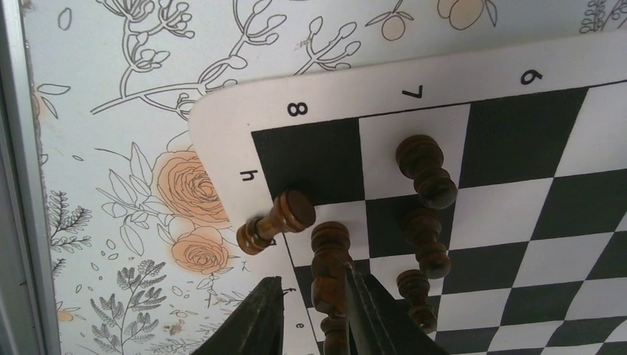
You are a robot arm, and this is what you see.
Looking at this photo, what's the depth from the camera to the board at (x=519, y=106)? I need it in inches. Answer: about 4.1 in
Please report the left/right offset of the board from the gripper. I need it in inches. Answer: right 2.6 in
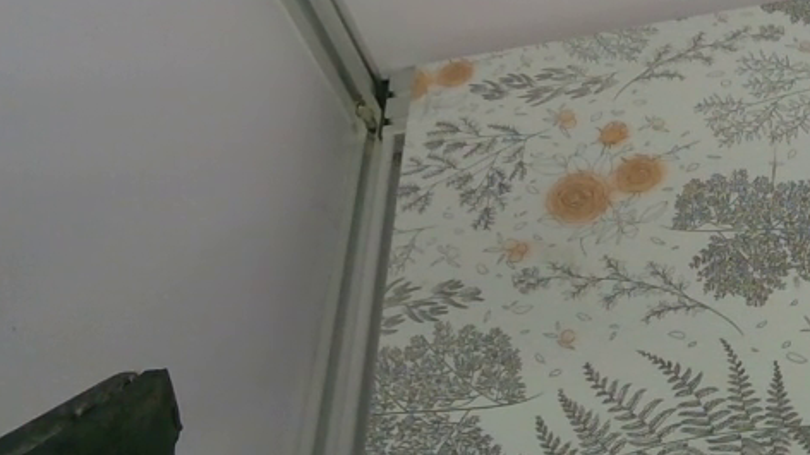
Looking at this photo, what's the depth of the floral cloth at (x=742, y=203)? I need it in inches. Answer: about 17.1 in
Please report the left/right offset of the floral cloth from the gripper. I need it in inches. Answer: right 5.2 in
